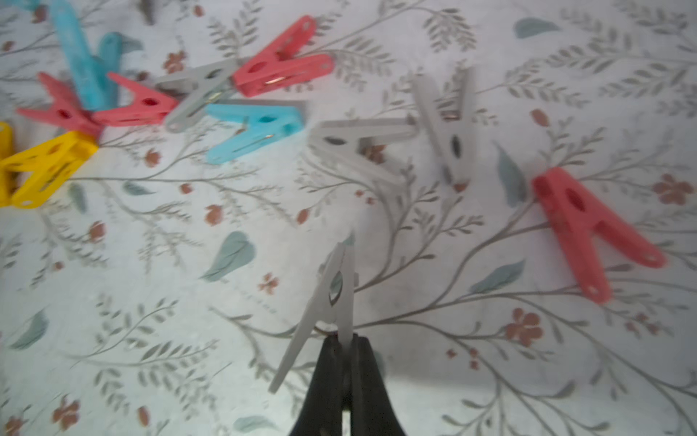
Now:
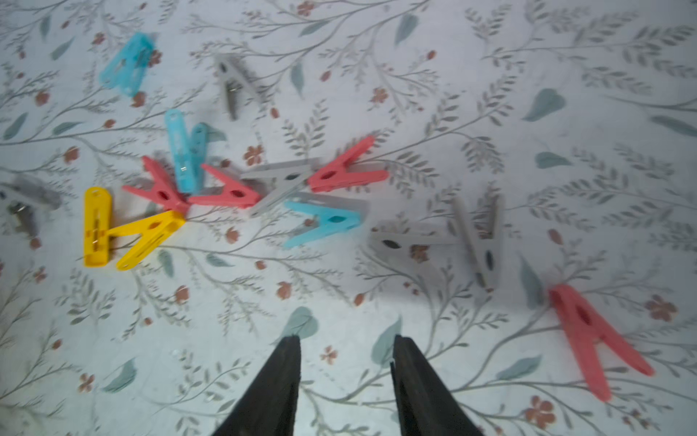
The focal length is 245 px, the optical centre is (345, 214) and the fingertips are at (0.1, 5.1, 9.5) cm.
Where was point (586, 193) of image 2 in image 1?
[578, 62]
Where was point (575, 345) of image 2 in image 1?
[566, 242]
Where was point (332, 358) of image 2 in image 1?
[272, 287]
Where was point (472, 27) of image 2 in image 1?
out of view
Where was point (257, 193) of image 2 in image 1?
[173, 99]
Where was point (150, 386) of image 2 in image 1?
[63, 338]
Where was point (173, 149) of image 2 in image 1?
[68, 56]
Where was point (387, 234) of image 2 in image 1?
[330, 129]
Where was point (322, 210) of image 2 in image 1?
[251, 109]
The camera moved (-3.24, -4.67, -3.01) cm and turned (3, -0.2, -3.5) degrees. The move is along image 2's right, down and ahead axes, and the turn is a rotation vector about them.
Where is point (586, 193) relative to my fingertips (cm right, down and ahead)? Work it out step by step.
In image 1: (578, 62)
Lens distortion: small
Corrected for the turn = (578, 62) rotated by (-3, 0.2, 3.5) degrees = (581, 93)
Disparity in y = 93 - 193 = -100 px
Pixels from centre = 93 - 214 = -121 px
Depth = (focal length * move down - pixels from centre * move ahead) / disparity = (245 * (-4.67) - (-121) * (-3.01)) / (-100) = (-1144.15 - 364.21) / (-100) = -1508.36 / (-100) = 15.1 cm
Right of the camera ≈ 15.0 cm
Down from the camera ≈ -1.2 cm
Offset = (right, down, depth) - fingertips = (15.0, -1.2, 15.1) - (0.1, 5.1, 9.5) = (14.9, -6.3, 5.6) cm
Between the fingers? no
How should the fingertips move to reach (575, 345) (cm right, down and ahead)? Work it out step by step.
In image 1: (566, 242)
Lens distortion: small, but non-square pixels can throw off triangulation
Depth ≈ 14.0 cm
Right of the camera ≈ 13.3 cm
Down from the camera ≈ 7.0 cm
Offset = (right, down, depth) - fingertips = (13.3, 7.0, 14.0) - (0.1, 5.1, 9.5) = (13.2, 1.9, 4.5) cm
Between the fingers? no
